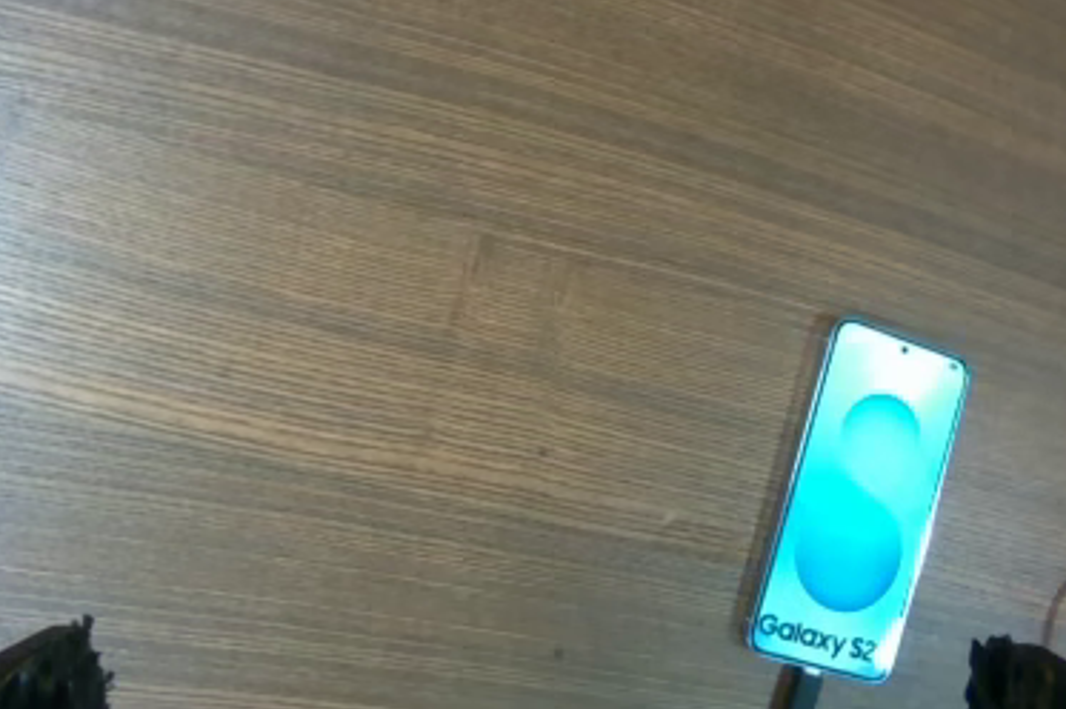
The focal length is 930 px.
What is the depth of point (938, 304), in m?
0.41
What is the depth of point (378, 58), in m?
0.35
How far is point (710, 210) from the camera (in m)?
0.39
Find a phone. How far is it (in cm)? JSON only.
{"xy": [855, 516], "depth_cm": 39.4}
